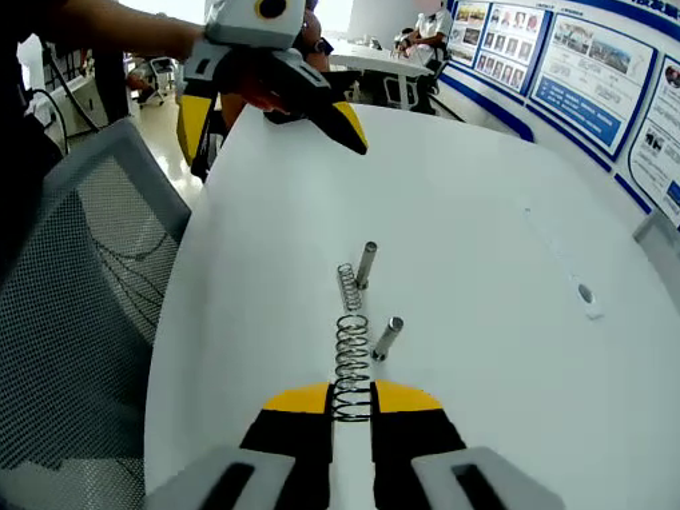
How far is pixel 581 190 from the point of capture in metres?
0.666

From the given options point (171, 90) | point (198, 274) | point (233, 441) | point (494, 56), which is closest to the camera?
point (233, 441)

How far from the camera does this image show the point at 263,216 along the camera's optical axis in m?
0.356

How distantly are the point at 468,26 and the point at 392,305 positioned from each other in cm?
428.1

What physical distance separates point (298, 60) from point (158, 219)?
0.257 meters

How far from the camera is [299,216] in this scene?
363 mm

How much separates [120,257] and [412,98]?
2489 millimetres

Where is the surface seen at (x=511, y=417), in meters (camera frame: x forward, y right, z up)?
(0.206, 0.165, -0.161)

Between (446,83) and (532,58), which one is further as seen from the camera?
(446,83)

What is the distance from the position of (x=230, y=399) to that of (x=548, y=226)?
1.942ft

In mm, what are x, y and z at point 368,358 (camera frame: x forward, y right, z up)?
(243, 25, -94)

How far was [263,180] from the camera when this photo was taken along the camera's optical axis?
0.412 m

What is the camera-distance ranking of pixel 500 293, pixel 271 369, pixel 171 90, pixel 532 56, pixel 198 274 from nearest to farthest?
1. pixel 271 369
2. pixel 198 274
3. pixel 500 293
4. pixel 532 56
5. pixel 171 90

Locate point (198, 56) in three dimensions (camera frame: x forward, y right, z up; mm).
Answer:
(154, -109, 148)

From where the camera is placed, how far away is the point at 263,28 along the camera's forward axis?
0.167m

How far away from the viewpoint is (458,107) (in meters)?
3.243

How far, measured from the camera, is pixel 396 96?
7.118ft

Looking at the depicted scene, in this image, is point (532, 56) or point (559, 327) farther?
point (532, 56)

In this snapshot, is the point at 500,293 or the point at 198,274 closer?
the point at 198,274

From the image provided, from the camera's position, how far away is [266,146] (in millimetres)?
494

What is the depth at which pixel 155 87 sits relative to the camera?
2.768 m

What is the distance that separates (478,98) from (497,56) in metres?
0.628

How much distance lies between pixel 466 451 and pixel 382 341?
0.171 meters
